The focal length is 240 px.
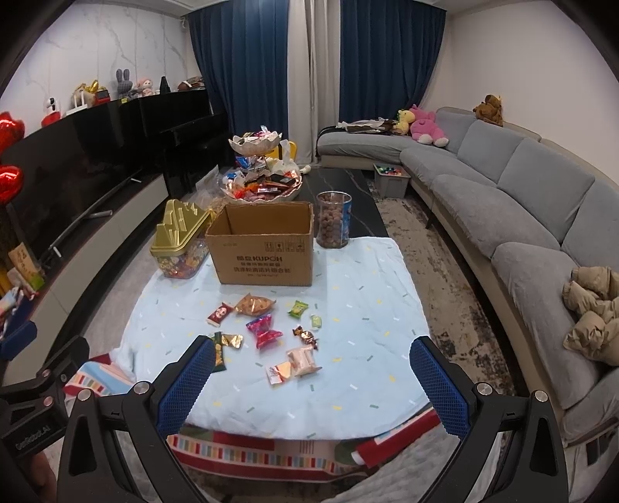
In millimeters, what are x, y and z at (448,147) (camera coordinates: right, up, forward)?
(1335, 1166, 1864)

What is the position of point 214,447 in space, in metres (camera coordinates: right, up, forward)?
(-0.206, -0.379, 0.360)

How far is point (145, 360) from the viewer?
39.5 cm

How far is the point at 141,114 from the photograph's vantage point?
1.222m

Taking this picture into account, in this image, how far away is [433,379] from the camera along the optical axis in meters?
0.083

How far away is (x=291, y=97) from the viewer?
218.4 centimetres

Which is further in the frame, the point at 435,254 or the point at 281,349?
the point at 435,254

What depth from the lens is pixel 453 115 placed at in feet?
5.939

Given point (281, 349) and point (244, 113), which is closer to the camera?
point (281, 349)

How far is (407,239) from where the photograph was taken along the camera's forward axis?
139.9cm

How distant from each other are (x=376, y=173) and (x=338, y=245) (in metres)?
1.451

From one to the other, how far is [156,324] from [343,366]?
0.437m

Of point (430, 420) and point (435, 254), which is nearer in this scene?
point (430, 420)

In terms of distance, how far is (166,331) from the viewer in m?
0.457

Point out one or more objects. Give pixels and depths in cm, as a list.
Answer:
- table (367, 387): 37.1 cm

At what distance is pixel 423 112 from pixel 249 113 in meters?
2.015

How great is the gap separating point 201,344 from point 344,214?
57.1 cm

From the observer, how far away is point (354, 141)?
186.4 centimetres
